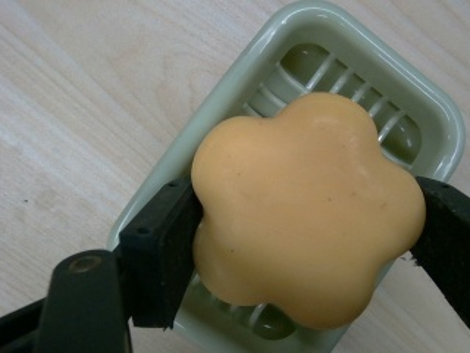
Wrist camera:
depth from camera, the orange flower-shaped soap vs the pale green soap dish at x=313, y=52: closer
In order to be centred horizontally, the orange flower-shaped soap would have to be shifted to the left.
